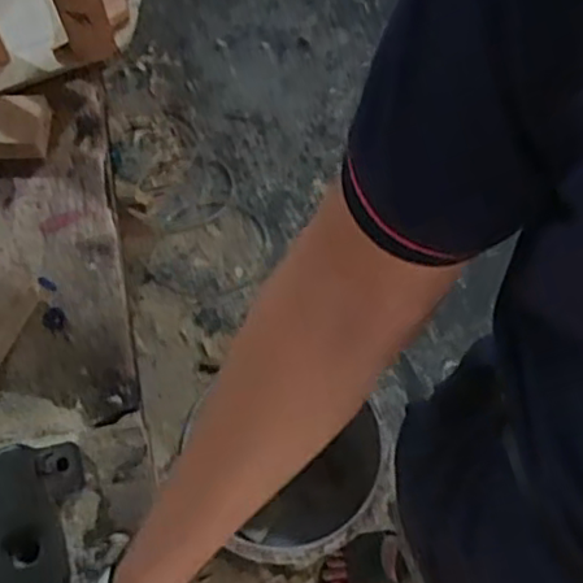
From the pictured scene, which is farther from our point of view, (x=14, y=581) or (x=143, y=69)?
(x=143, y=69)

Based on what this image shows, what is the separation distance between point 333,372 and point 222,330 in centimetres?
105.0

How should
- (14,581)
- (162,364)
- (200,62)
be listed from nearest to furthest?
(14,581)
(162,364)
(200,62)

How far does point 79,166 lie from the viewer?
0.77m

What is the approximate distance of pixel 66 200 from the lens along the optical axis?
30.04 inches

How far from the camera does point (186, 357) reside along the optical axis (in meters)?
1.44

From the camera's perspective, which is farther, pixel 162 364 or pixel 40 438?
pixel 162 364

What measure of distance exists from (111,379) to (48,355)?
0.200 feet

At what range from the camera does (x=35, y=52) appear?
0.82 metres

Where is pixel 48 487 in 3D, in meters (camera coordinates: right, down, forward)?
(-0.194, 0.156, 0.614)

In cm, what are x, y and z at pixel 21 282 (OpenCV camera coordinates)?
(-25.0, -0.8, 71.4)

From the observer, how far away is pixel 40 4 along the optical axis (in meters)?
0.82

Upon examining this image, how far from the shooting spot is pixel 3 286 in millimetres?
698

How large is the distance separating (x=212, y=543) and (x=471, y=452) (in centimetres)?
16.7

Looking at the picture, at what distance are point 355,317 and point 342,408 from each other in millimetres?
64

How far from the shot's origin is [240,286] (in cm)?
150.8

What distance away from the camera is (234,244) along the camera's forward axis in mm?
1536

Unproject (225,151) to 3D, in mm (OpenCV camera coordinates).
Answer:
(-137, -287, 1598)

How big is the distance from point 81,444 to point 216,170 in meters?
1.00

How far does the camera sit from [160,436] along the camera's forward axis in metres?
1.34

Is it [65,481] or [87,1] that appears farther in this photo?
[87,1]

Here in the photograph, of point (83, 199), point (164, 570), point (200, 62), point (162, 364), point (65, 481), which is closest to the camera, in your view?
point (164, 570)

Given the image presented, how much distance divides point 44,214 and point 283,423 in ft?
1.36
